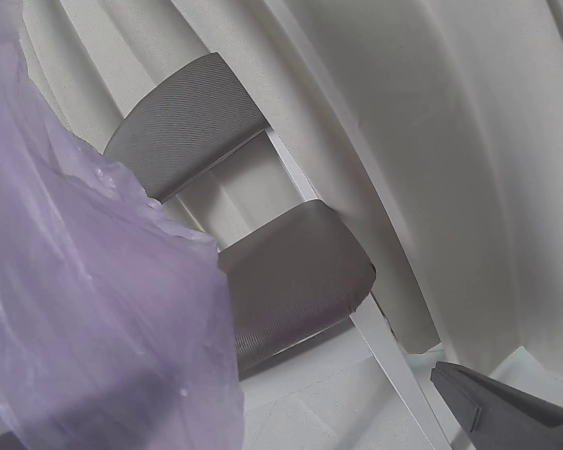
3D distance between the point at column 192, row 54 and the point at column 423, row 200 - 54.4 cm
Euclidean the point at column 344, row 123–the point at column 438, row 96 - 11.8 cm
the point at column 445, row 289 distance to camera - 31.8 cm
